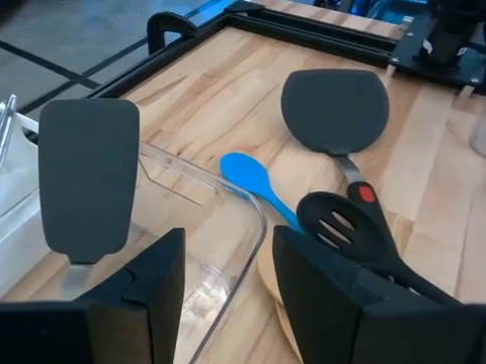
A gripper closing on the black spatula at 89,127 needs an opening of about 69 millimeters.
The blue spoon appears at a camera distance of 357 millimeters.
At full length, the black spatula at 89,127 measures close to 126 millimeters.
